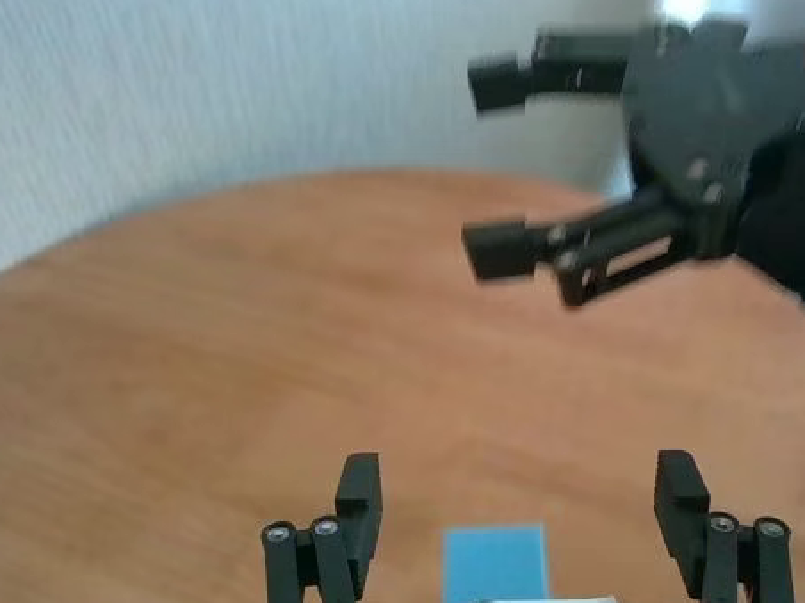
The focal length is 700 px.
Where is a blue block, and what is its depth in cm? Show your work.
Location: (492, 562)
Edge pixels: (444, 568), (545, 563)
Size in pixels = √((545 - 444)² + (568 - 563)²) = 101 px
Actual size ≈ 2.9 cm
Depth = focal length × actual size / size in pixels = 700 × 2.9 / 101 = 20.1 cm
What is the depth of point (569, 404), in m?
0.36
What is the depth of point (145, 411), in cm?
36.7
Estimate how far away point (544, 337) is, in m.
0.40
